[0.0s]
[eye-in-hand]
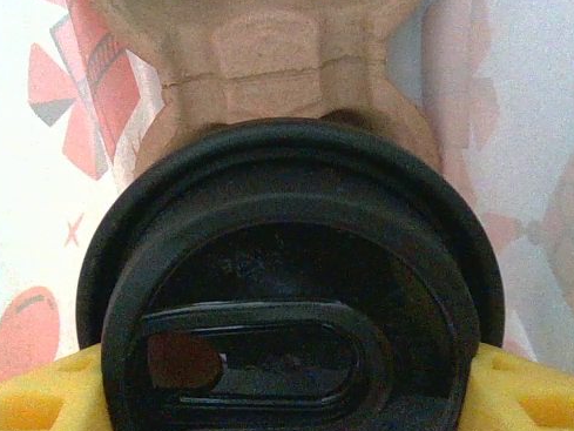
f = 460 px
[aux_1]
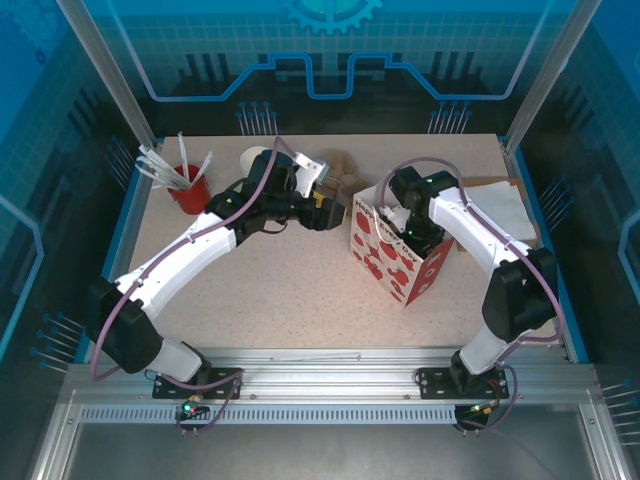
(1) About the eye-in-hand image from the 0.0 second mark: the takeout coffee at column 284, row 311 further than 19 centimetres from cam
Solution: No.
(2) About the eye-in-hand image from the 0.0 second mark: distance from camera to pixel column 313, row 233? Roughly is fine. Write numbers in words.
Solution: Eight centimetres.
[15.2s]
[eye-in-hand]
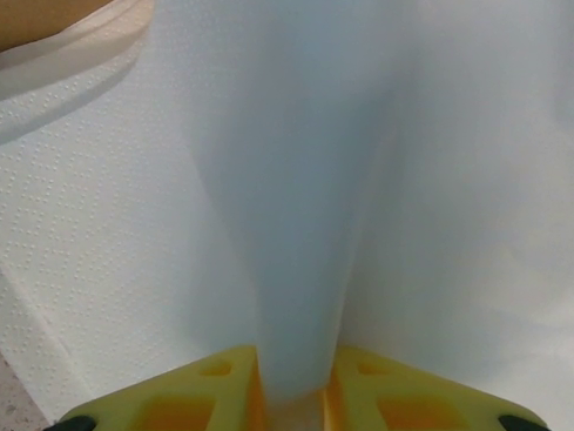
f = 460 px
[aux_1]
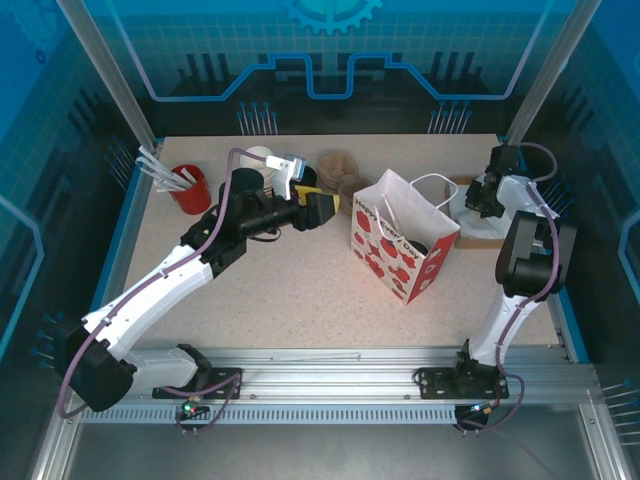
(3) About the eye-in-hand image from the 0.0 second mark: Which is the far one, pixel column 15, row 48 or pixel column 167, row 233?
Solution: Pixel column 15, row 48.
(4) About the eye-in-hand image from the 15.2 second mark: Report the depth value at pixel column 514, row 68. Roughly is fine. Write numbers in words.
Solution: Ten centimetres.
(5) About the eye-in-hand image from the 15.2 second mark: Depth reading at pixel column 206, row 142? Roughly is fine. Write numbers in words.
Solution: Ten centimetres.
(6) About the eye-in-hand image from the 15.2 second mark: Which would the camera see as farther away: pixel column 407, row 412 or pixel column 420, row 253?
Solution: Pixel column 420, row 253.
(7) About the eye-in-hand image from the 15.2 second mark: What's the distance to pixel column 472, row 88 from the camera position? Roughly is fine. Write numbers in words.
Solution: Ten centimetres.
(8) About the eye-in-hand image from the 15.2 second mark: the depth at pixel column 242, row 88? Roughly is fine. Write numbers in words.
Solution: Ten centimetres.
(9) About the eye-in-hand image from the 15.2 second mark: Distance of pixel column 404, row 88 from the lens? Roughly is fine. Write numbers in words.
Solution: Ten centimetres.
